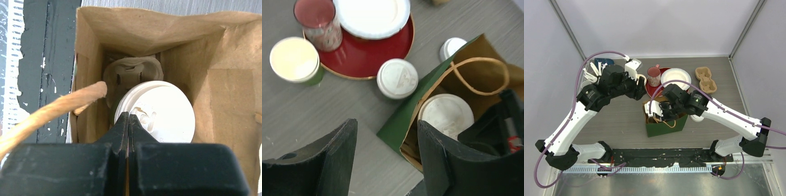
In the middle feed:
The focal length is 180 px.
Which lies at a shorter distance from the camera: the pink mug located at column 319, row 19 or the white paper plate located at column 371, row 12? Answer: The pink mug, by the look of it.
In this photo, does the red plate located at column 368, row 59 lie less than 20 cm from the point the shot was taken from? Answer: No
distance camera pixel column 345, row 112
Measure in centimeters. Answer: The camera is 46.5 cm from pixel column 345, row 112.
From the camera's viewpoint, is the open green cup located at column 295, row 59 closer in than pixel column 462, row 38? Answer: Yes
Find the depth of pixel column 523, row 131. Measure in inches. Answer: It's 6.1 in away.
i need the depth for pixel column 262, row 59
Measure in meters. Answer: I'd estimate 0.456 m.
